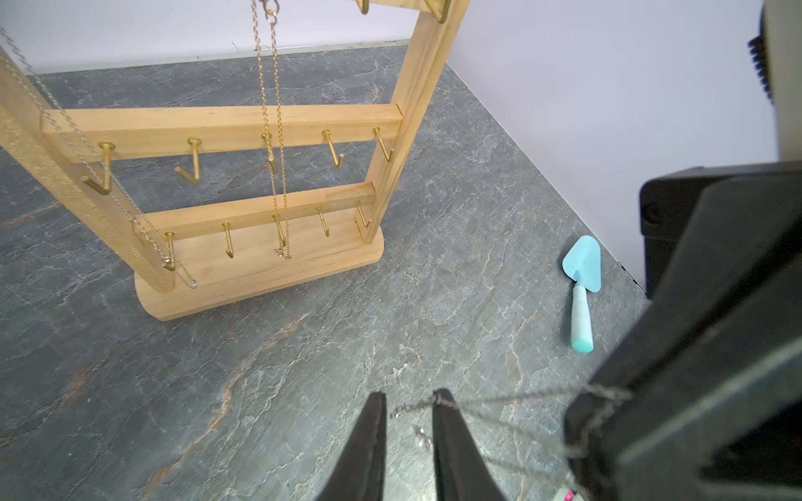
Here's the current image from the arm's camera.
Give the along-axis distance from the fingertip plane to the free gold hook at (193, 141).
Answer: 115 mm.
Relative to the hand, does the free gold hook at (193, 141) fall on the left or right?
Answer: Left.
